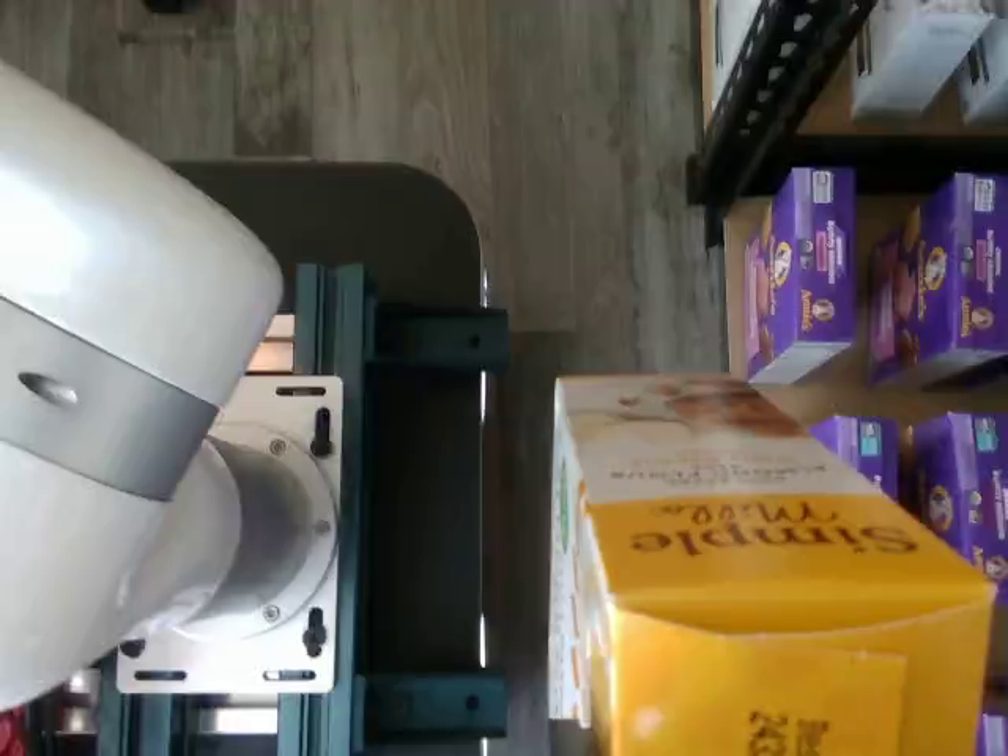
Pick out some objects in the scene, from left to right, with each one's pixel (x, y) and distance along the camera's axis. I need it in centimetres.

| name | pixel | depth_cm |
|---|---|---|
| black metal shelf frame | [791, 49] | 73.0 |
| purple box | [799, 306] | 74.1 |
| purple box | [868, 444] | 71.5 |
| black metal shelf frame | [884, 164] | 92.6 |
| white box | [903, 54] | 85.5 |
| purple box | [937, 311] | 76.6 |
| purple box | [961, 460] | 71.8 |

